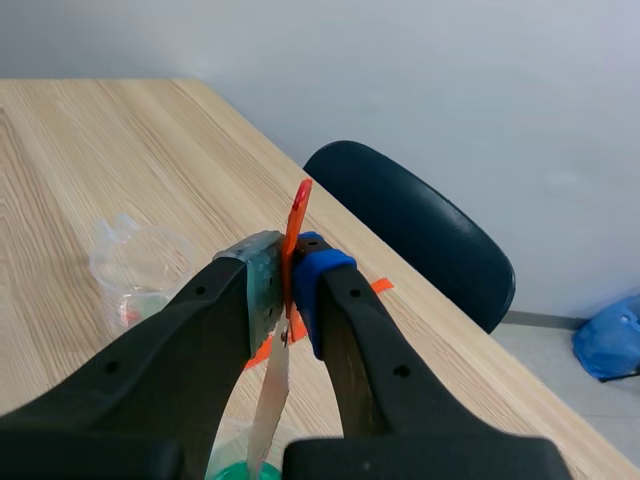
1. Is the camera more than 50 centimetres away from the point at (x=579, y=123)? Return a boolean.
True
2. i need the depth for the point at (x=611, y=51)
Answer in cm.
The camera is 94.2 centimetres from the point at (x=611, y=51).
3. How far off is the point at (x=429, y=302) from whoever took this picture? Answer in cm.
I'd estimate 57.5 centimetres.
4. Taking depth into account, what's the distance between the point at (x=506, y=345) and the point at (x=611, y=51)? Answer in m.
Estimated: 1.190 metres.
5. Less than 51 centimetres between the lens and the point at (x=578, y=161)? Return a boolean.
False
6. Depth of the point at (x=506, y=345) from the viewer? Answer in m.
The depth is 1.688 metres.
